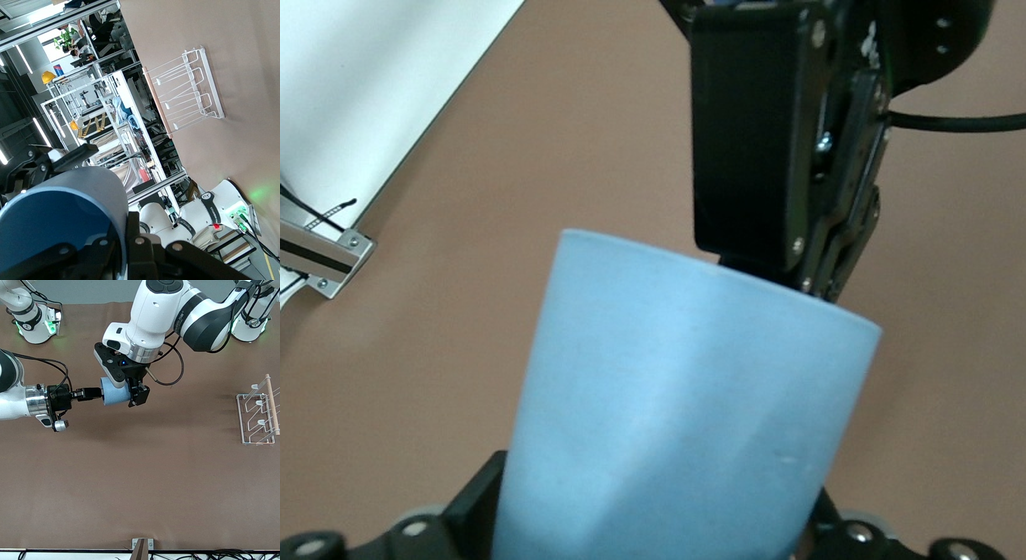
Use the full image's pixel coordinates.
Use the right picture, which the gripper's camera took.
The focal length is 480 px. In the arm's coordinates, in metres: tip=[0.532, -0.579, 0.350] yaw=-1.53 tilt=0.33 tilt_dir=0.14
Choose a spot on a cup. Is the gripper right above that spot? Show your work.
Cup: pixel (676, 433)
Where the gripper would land: (649, 484)
Gap right in the picture ≈ 0.014 m
Gap up in the picture ≈ 0.018 m
Picture right, in the arm's axes = (cos(yaw), sin(yaw)) = (cos(-1.53), sin(-1.53)) = (0.041, -0.999)
Picture up, in the arm's axes = (-sin(yaw), cos(yaw)) = (0.999, 0.041)
Move = gap right · picture right + gap up · picture up = 0.014 · (0.041, -0.999) + 0.018 · (0.999, 0.041) = (0.019, -0.013) m
Target = tip + move = (0.532, -0.579) + (0.019, -0.013) = (0.551, -0.592) m
Distance to move = √(0.019² + (-0.013)²) = 0.023 m
Lined up (within 0.02 m)? 0.023 ≥ 0.02, so no
